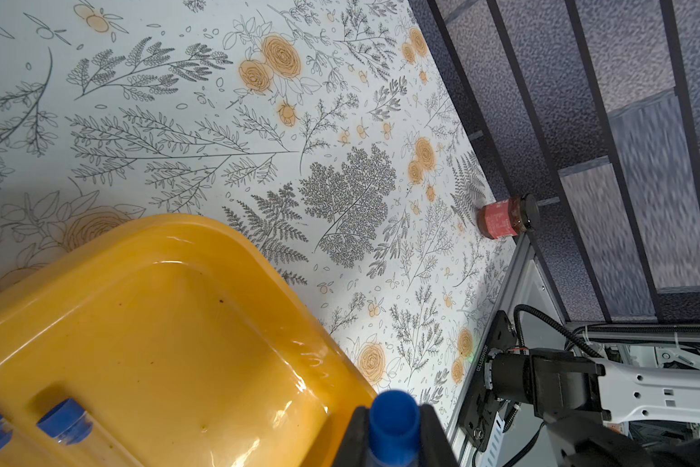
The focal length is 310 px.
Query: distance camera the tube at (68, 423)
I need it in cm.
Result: 16.2
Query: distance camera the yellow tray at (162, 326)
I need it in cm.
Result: 20.4
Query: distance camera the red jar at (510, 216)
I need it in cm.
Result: 47.4
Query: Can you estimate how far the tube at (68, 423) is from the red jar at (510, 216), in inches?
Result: 19.3
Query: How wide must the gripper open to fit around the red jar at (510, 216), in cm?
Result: 5.5
